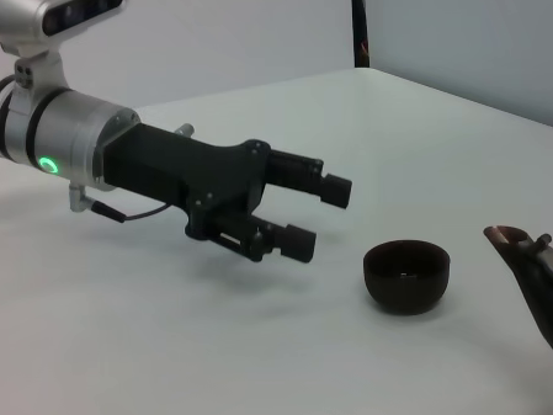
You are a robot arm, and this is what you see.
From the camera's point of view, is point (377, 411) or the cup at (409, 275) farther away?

The cup at (409, 275)

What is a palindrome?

It's a word or phrase that reads the same forwards and backwards, such as "level".

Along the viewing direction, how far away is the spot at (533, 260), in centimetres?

30.5 centimeters

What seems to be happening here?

Robot grippers seem to be getting ready to handle something on a white table.

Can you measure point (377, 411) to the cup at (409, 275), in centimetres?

11.5 centimeters

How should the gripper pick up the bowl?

Gently, by its rim or sides

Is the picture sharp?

It's a bit soft and low in resolution, but the main objects are clear enough to make out.

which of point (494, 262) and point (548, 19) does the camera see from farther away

Point (548, 19)

